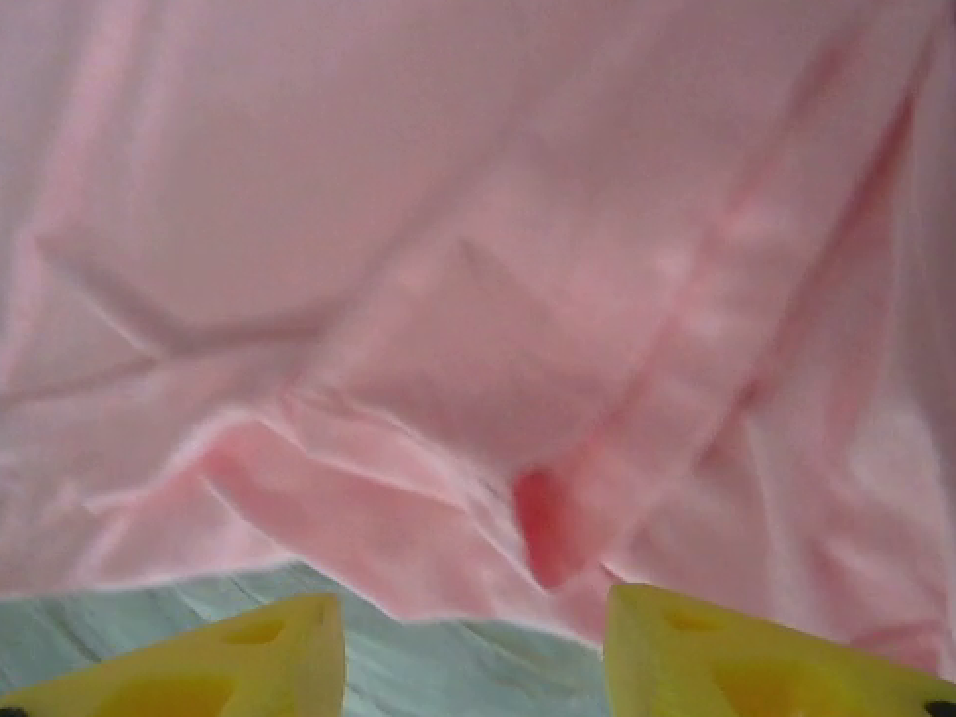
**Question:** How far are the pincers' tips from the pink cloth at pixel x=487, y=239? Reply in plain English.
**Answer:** Distance from the claw tips to the pink cloth at pixel x=487, y=239 is estimated at 11.6 centimetres.

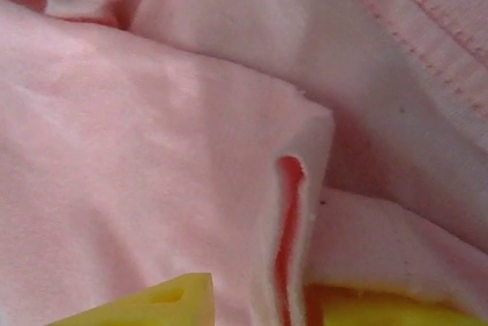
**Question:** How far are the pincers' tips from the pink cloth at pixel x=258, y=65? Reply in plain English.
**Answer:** Distance from the claw tips to the pink cloth at pixel x=258, y=65 is estimated at 4.8 centimetres.

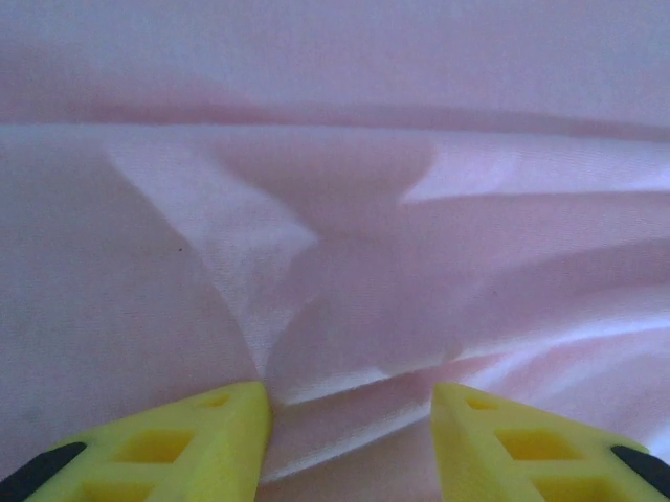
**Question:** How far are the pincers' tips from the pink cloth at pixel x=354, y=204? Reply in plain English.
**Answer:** Distance from the claw tips to the pink cloth at pixel x=354, y=204 is estimated at 4.6 centimetres.

